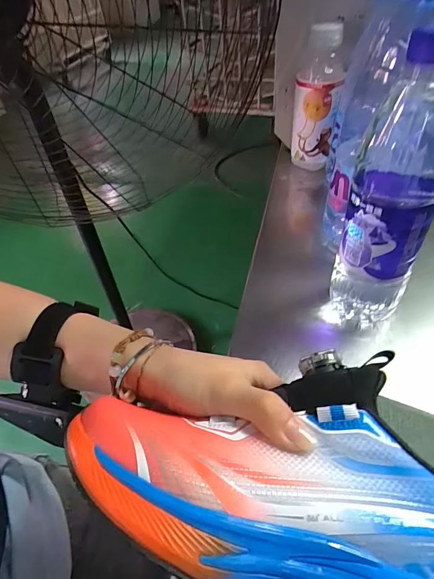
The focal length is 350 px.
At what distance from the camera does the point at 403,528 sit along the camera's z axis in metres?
0.156

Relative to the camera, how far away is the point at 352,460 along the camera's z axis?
177mm

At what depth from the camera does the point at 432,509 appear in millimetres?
160

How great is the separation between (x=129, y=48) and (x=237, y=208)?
52.30 inches

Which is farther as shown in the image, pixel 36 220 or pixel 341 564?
pixel 36 220

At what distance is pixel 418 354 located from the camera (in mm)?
362

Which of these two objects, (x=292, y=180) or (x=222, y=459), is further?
(x=292, y=180)

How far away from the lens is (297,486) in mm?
167

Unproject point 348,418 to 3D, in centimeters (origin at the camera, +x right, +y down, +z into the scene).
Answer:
(7.0, 6.9, 18.7)

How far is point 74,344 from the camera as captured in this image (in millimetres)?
254

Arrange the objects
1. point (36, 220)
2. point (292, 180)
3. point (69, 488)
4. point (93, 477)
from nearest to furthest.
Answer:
point (93, 477) < point (69, 488) < point (292, 180) < point (36, 220)

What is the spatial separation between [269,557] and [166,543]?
0.045m

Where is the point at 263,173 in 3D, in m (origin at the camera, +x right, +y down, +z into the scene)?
(0.221, -0.553, 1.675)

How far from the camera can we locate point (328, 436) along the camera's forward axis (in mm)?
184

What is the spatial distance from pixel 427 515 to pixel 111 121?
623mm

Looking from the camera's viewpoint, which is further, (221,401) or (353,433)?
(221,401)

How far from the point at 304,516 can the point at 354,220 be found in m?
0.205

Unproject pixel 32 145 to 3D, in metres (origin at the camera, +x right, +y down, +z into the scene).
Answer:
(-0.324, -0.253, 0.616)

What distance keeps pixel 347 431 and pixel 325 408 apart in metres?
0.016

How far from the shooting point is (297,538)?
0.154 meters

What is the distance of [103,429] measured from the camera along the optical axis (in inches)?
7.98

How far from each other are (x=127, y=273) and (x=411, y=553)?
79.2 cm

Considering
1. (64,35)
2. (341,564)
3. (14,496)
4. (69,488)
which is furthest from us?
(64,35)
